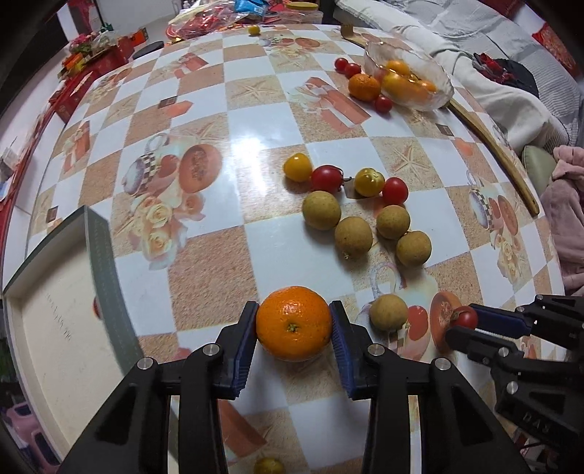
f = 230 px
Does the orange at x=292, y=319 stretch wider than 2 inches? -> no
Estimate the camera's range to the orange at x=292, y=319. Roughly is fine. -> around 4 inches
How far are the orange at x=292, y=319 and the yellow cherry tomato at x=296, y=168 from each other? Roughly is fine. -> around 4 inches
